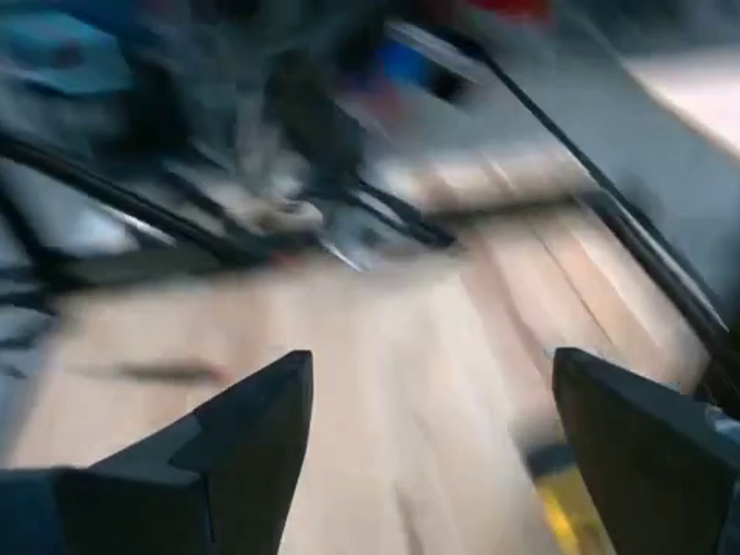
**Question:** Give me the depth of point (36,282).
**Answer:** approximately 62.7 centimetres

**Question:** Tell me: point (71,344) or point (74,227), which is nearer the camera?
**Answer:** point (71,344)

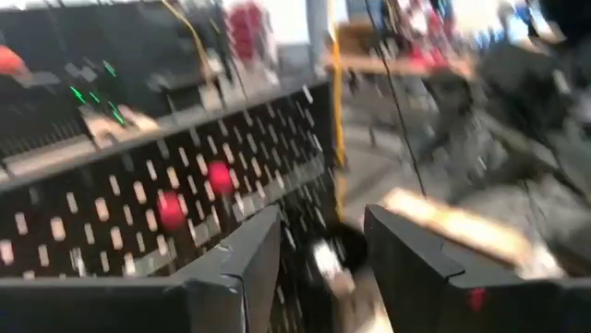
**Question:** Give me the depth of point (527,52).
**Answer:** approximately 21.5 centimetres

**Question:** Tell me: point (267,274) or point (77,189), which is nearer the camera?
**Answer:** point (267,274)

